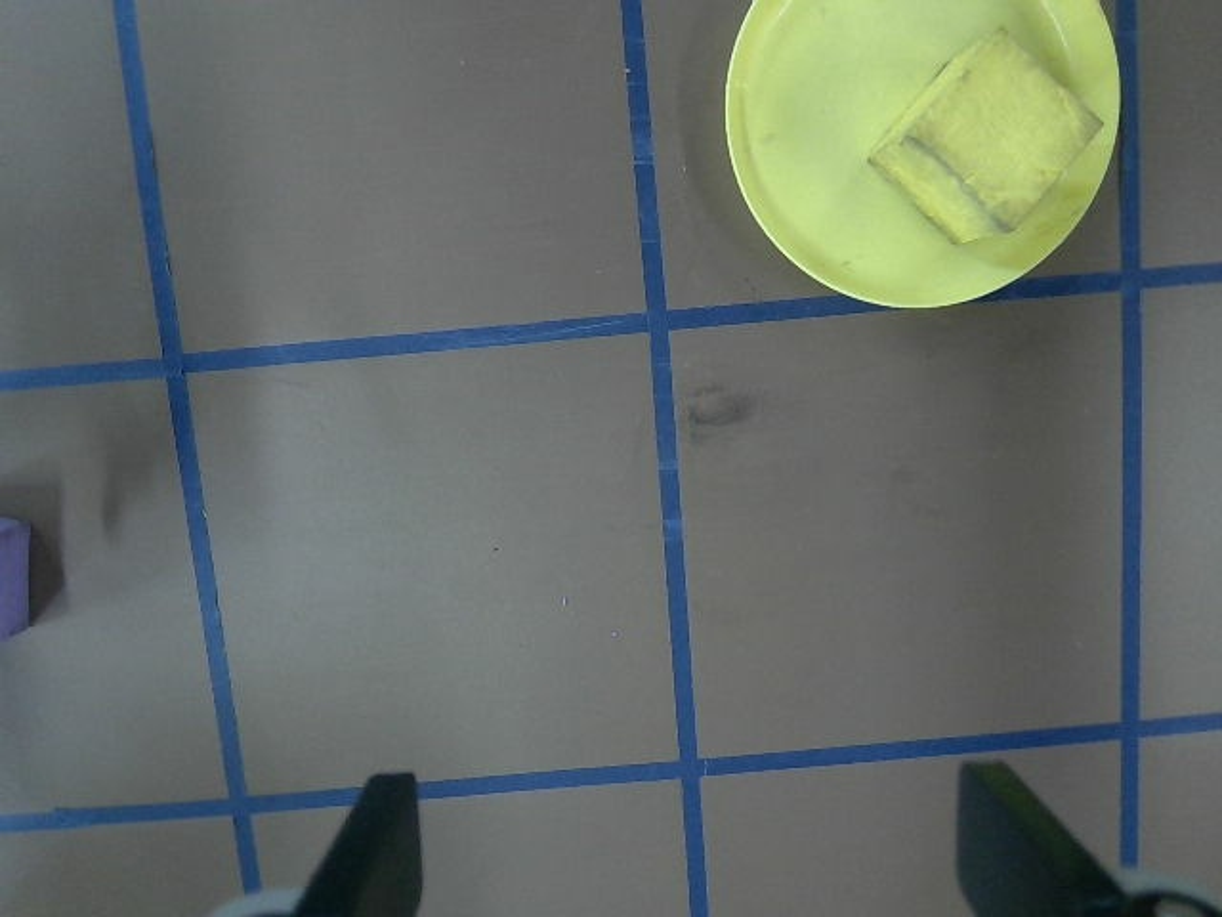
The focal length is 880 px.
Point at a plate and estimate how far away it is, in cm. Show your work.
Location: (821, 170)
Endpoints: (730, 154), (1112, 154)
Span in the image = 1112 − 730 = 382 px
Real span ≈ 17.7 cm
Distance from the camera = focal length × real span ÷ span in the image = 880 × 17.7 ÷ 382 = 40.8 cm
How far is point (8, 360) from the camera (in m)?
0.44
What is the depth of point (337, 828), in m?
0.47
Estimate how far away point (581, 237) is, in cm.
43.2
